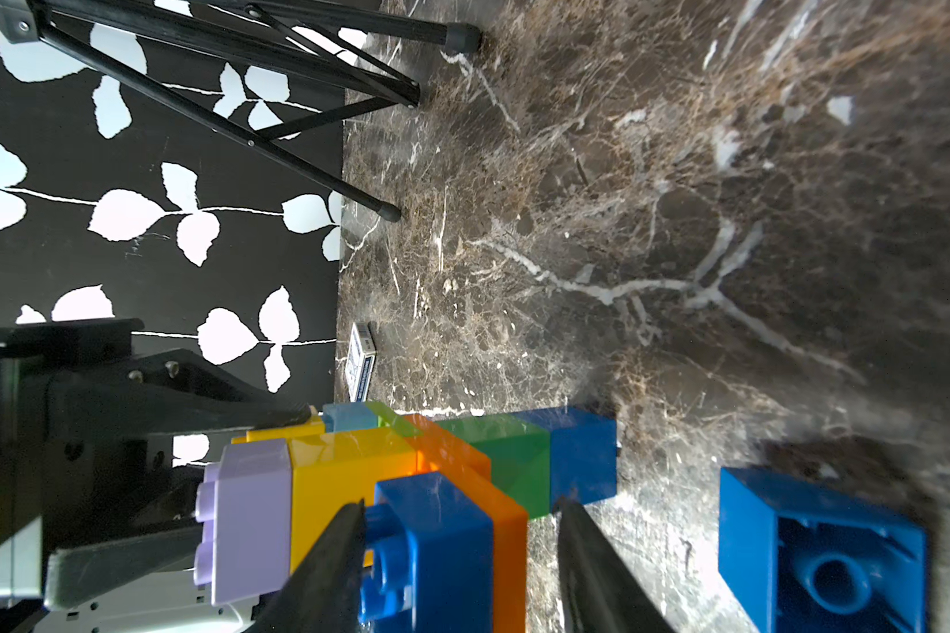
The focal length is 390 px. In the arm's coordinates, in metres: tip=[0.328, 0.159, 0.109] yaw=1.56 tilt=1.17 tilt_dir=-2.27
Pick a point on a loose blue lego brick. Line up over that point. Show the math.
Loose blue lego brick: at (817, 558)
Where the gripper would land: (457, 518)
Offset right in the image ≈ 0.040 m
Offset up in the image ≈ -0.009 m
Image right, in the arm's axes = (cos(yaw), sin(yaw)) = (cos(1.56), sin(1.56)) = (0.011, 1.000)
Image up, in the arm's axes = (-sin(yaw), cos(yaw)) = (-1.000, 0.011)
Move = offset right × image right + offset up × image up = 0.040 × (0.011, 1.000) + (-0.009) × (-1.000, 0.011) = (0.009, 0.040) m
New position = tip + move = (0.328, 0.159) + (0.009, 0.040) = (0.337, 0.199) m
Length of the move = √(0.009² + 0.040²) = 0.041 m
Lined up to begin with (within 0.02 m)? 0.041 ≥ 0.02, so no
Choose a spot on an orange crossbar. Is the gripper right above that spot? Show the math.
Orange crossbar: at (505, 539)
Where the gripper would land: (457, 518)
Offset right in the image ≈ 0.009 m
Offset up in the image ≈ -0.002 m
Image right, in the arm's axes = (cos(yaw), sin(yaw)) = (cos(1.56), sin(1.56)) = (0.011, 1.000)
Image up, in the arm's axes = (-sin(yaw), cos(yaw)) = (-1.000, 0.011)
Move = offset right × image right + offset up × image up = 0.009 × (0.011, 1.000) + (-0.002) × (-1.000, 0.011) = (0.002, 0.009) m
New position = tip + move = (0.328, 0.159) + (0.002, 0.009) = (0.330, 0.168) m
Length of the move = √(0.002² + 0.009²) = 0.009 m
Lined up (within 0.02 m)? 0.009 < 0.02, so yes
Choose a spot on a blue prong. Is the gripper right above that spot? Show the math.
Blue prong: at (433, 539)
Where the gripper would land: (457, 518)
Offset right in the image ≈ 0.009 m (measured parallel to the ground, though from here the point appears left of the landing spot)
Offset up in the image ≈ 0.001 m
Image right, in the arm's axes = (cos(yaw), sin(yaw)) = (cos(1.56), sin(1.56)) = (0.011, 1.000)
Image up, in the arm's axes = (-sin(yaw), cos(yaw)) = (-1.000, 0.011)
Move = offset right × image right + offset up × image up = 0.009 × (0.011, 1.000) + 0.001 × (-1.000, 0.011) = (-0.001, 0.009) m
New position = tip + move = (0.328, 0.159) + (-0.001, 0.009) = (0.327, 0.168) m
Length of the move = √((-0.001)² + 0.009²) = 0.009 m
Lined up (within 0.02 m)? 0.009 < 0.02, so yes
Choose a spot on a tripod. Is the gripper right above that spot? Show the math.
Tripod: at (386, 97)
Where the gripper would land: (457, 518)
Offset right in the image ≈ -0.249 m
Offset up in the image ≈ 0.275 m
Image right, in the arm's axes = (cos(yaw), sin(yaw)) = (cos(1.56), sin(1.56)) = (0.011, 1.000)
Image up, in the arm's axes = (-sin(yaw), cos(yaw)) = (-1.000, 0.011)
Move = offset right × image right + offset up × image up = -0.249 × (0.011, 1.000) + 0.275 × (-1.000, 0.011) = (-0.278, -0.246) m
New position = tip + move = (0.328, 0.159) + (-0.278, -0.246) = (0.050, -0.087) m
Length of the move = √((-0.278)² + (-0.246)²) = 0.371 m
Lined up (within 0.02 m)? 0.371 ≥ 0.02, so no
